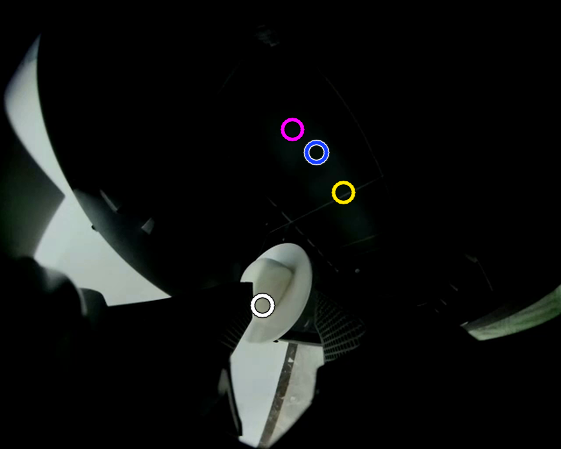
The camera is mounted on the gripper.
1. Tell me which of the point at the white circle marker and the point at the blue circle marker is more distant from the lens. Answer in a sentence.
The point at the blue circle marker is farther.
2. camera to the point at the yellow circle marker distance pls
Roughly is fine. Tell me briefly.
Maybe 30 cm.
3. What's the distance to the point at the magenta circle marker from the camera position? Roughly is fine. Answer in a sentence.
Its depth is about 24 cm.
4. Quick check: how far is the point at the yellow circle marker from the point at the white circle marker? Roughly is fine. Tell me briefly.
29 cm
